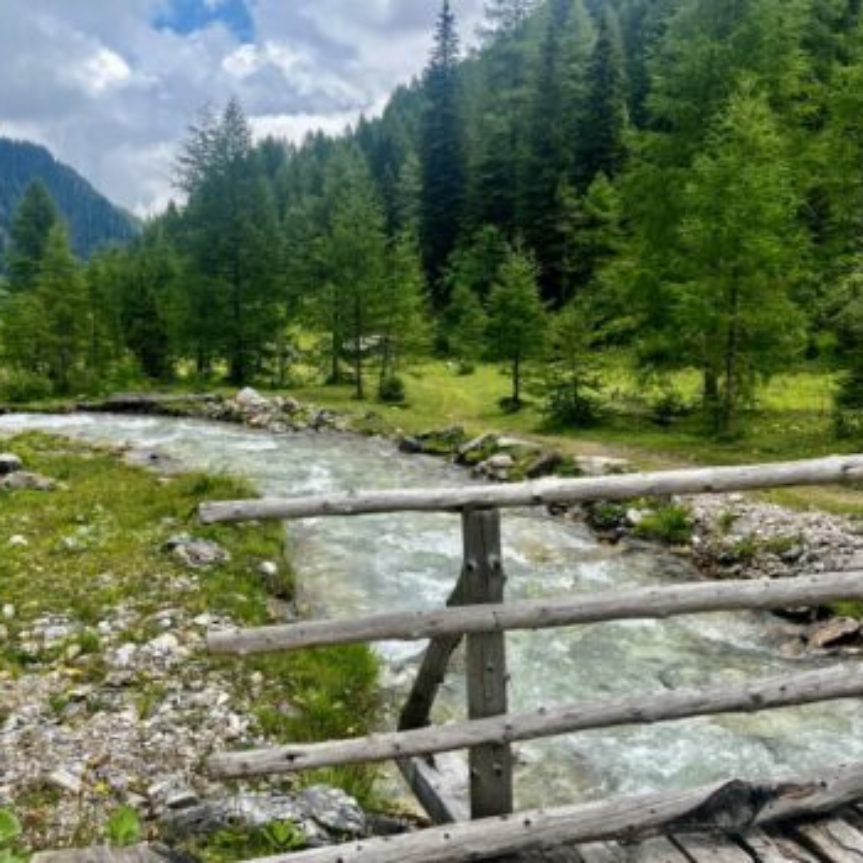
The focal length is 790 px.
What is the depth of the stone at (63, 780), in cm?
667.2
